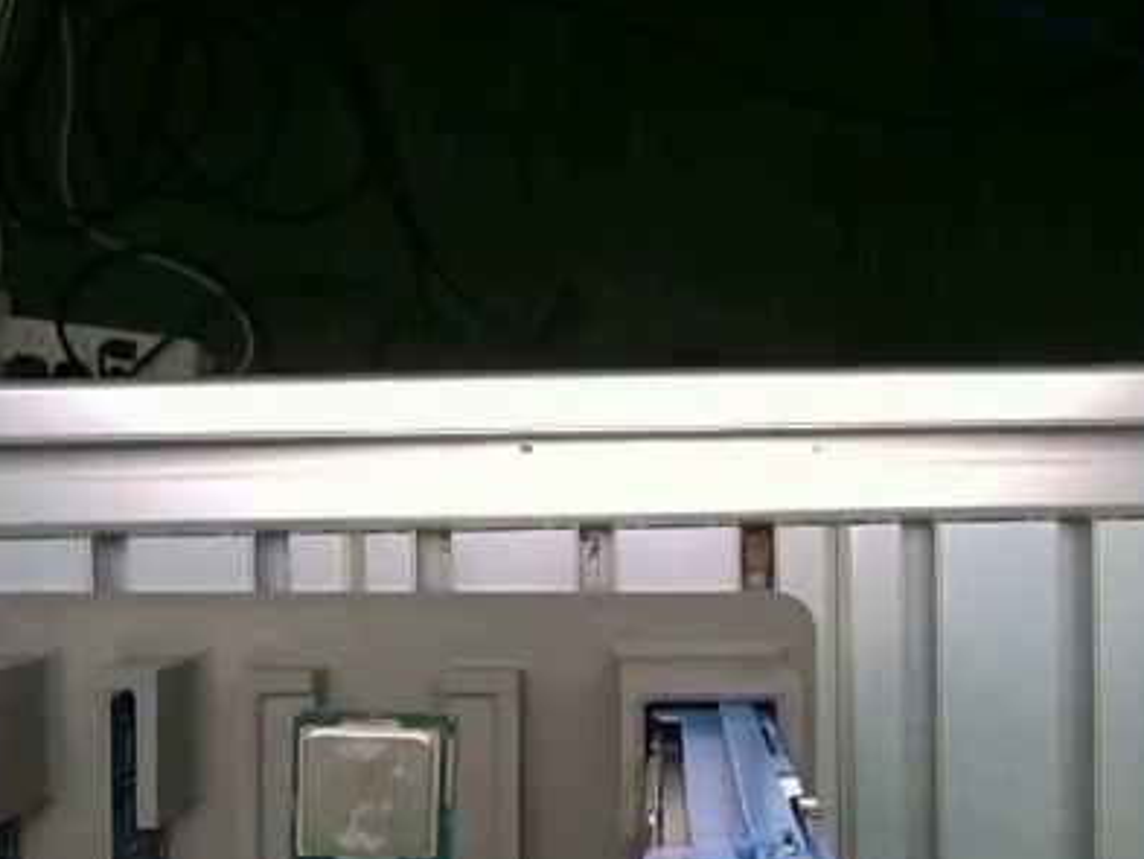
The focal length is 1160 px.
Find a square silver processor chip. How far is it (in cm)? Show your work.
Position in the image: (371, 773)
Opposite edges: (298, 792), (443, 792)
Size in the image = 443 − 298 = 145 px
Physical size ≈ 3.3 cm
Depth = focal length × physical size ÷ size in the image = 1160 × 3.3 ÷ 145 = 26.4 cm
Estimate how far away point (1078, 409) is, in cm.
28.8
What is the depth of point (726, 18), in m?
1.107
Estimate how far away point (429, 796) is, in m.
0.265
